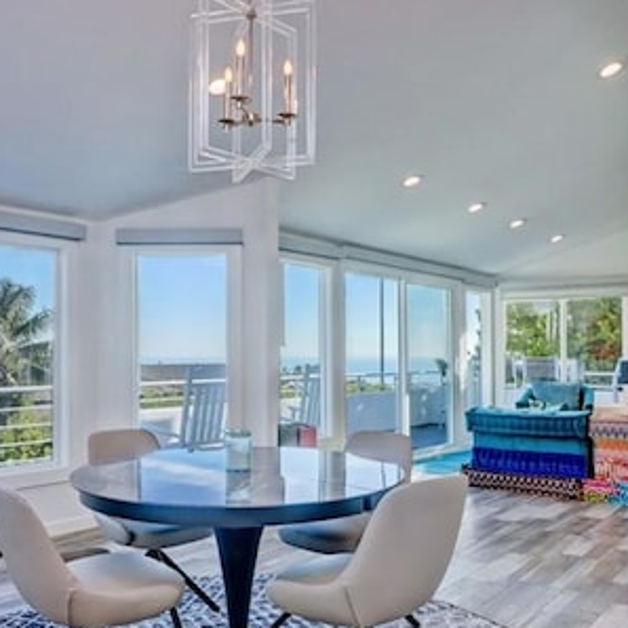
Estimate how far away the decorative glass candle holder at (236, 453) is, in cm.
270.3
